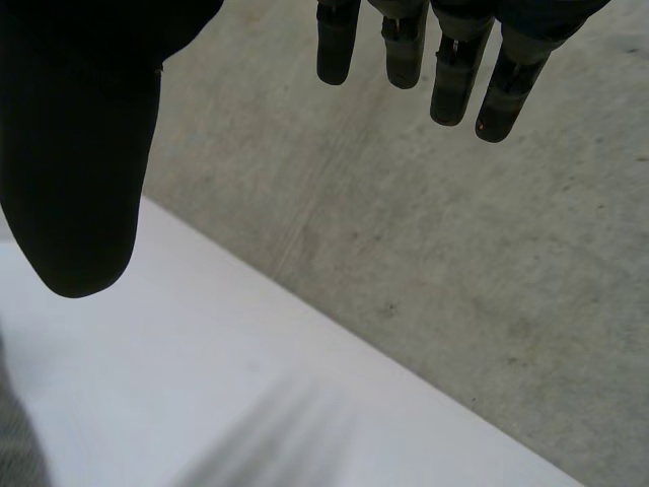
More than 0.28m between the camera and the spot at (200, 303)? yep
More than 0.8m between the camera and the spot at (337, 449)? nope
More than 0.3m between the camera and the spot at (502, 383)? yep
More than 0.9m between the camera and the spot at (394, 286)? nope
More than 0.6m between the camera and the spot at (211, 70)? yep
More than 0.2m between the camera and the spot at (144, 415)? yep
